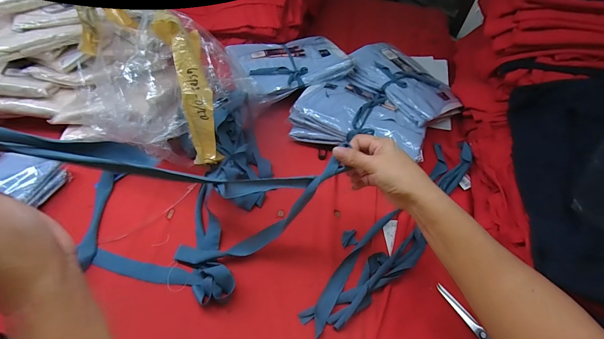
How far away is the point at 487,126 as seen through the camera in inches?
22.69

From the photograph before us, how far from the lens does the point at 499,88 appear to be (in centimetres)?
59.8

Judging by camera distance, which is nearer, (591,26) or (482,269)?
(482,269)

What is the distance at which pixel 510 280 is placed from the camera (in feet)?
0.912

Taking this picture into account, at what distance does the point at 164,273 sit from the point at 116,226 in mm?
126

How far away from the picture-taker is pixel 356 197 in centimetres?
53.6

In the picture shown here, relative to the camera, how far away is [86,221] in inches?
18.80

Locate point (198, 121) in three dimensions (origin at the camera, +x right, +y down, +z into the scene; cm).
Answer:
(-15.4, -7.2, 43.2)

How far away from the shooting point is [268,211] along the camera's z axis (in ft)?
1.697

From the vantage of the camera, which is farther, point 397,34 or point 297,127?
point 397,34

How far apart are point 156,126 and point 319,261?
34.1 centimetres

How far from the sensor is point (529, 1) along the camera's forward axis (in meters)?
0.511

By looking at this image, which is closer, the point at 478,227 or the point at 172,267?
the point at 478,227

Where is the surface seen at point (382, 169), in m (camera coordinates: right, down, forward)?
(0.092, 0.000, 0.334)

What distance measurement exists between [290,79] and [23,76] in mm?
515

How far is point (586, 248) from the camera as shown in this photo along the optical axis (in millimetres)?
384

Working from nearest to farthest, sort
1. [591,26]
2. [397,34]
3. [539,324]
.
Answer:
[539,324]
[591,26]
[397,34]

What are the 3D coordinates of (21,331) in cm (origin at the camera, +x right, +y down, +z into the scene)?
(-17.1, 9.9, 17.8)

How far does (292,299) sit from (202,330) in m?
0.131

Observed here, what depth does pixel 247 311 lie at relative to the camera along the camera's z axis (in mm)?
419

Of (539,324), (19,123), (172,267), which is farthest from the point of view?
(19,123)

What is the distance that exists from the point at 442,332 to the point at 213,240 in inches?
14.08

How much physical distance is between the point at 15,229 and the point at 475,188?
2.041 feet
